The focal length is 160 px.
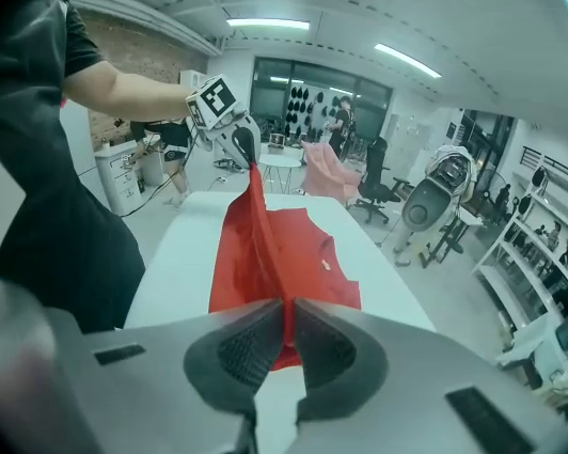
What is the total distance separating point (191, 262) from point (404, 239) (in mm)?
2113

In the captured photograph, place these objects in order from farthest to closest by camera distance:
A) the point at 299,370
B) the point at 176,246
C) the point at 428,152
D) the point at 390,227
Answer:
the point at 428,152, the point at 390,227, the point at 176,246, the point at 299,370

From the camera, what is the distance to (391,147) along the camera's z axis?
3.143m

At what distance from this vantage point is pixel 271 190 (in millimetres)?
2505

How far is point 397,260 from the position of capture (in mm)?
1582

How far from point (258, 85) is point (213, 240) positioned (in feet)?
15.223

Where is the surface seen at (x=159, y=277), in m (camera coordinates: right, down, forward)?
(-0.257, 0.105, 0.281)

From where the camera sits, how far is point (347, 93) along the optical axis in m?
3.165

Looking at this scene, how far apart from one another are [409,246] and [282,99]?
4.242 meters

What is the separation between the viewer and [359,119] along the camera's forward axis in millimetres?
3489

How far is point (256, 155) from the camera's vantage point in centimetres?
34.2

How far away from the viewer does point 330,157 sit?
204.2 centimetres

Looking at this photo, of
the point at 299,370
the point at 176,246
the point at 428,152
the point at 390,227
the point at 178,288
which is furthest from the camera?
the point at 428,152

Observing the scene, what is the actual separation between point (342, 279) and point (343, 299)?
0.171ft

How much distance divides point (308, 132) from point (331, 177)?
9.846ft

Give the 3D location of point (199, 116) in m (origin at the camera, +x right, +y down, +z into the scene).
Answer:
(-0.151, -0.192, 0.231)

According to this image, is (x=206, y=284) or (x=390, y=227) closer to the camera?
(x=206, y=284)

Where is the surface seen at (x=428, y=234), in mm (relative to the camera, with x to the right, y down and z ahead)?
(2348, 141, 2079)

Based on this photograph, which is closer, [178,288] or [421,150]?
[178,288]

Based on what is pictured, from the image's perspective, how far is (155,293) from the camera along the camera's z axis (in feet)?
0.827

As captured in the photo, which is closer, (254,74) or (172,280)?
(172,280)

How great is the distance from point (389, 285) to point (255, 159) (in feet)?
1.448

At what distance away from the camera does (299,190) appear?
2646 millimetres
